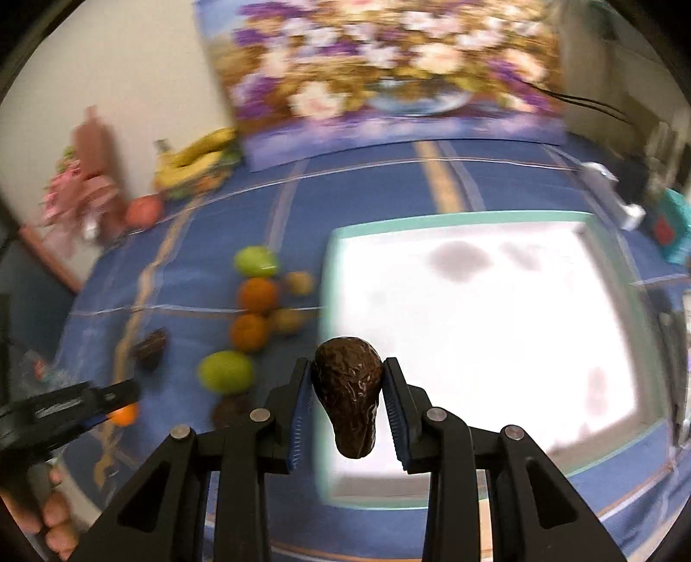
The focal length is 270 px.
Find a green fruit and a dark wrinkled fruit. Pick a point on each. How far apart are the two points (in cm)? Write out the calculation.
Green fruit: at (224, 371), depth ≈ 19.6 cm
Dark wrinkled fruit: at (349, 369), depth ≈ 10.3 cm
Gap in the image plane ≈ 10.6 cm
Depth gap = 19.6 − 10.3 = 9.3 cm
Straight-line distance = √(gap in the image plane² + depth gap²) = √(10.6² + 9.3²) = 14.1 cm
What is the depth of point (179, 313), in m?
0.29
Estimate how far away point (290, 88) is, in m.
0.32
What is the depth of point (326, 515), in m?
0.14
